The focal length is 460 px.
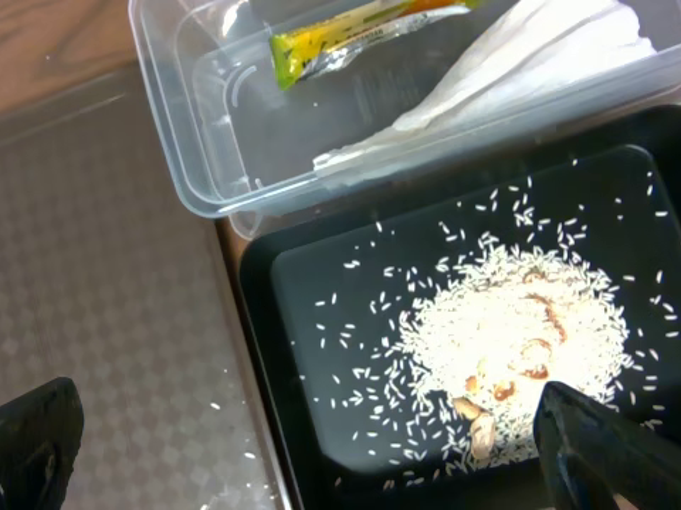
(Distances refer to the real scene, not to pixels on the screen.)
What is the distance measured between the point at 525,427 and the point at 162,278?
0.26 meters

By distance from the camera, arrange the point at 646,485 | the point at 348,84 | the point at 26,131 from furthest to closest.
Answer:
the point at 26,131 → the point at 348,84 → the point at 646,485

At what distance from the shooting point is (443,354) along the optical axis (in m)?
0.30

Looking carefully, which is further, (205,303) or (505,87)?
(205,303)

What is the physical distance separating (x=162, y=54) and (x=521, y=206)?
0.23 m

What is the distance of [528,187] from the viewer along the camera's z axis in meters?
0.30

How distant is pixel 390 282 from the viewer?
302mm

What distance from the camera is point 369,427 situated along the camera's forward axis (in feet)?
0.98

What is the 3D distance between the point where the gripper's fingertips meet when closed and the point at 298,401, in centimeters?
21.7

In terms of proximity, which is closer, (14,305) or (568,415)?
(568,415)

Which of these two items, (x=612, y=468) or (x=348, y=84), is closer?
(x=612, y=468)

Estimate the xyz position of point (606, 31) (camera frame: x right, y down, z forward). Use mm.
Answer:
(158, -133, 286)

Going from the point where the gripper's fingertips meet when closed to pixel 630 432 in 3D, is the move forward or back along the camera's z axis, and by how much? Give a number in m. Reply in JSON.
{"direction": "back", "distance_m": 0.020}

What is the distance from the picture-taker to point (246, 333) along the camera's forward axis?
0.31 metres

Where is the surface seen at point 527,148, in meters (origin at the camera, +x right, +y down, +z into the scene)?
(0.114, -0.066, 0.293)

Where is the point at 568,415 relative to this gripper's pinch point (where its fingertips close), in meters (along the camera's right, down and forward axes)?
(0.049, -0.005, -0.008)

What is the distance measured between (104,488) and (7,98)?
30.6 centimetres

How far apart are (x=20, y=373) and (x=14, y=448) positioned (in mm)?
319

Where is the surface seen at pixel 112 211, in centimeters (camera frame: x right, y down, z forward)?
(-16.8, -3.2, 32.5)

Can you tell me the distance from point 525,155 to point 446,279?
9.1cm

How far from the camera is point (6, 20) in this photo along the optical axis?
1.123ft

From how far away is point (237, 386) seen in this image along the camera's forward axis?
30.9cm

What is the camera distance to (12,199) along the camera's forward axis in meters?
0.33

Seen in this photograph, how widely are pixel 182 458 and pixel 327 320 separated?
14.0 cm

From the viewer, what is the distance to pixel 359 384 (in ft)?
0.99

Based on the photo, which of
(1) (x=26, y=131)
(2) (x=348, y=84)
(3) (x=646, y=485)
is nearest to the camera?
(3) (x=646, y=485)

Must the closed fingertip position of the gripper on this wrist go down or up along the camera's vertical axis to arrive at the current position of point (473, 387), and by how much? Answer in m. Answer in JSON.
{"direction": "down", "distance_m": 0.048}
